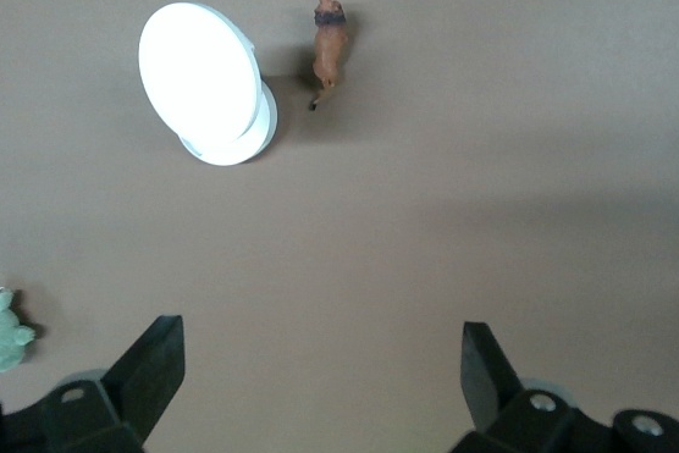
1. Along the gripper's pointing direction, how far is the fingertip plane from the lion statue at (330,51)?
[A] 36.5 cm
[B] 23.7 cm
A
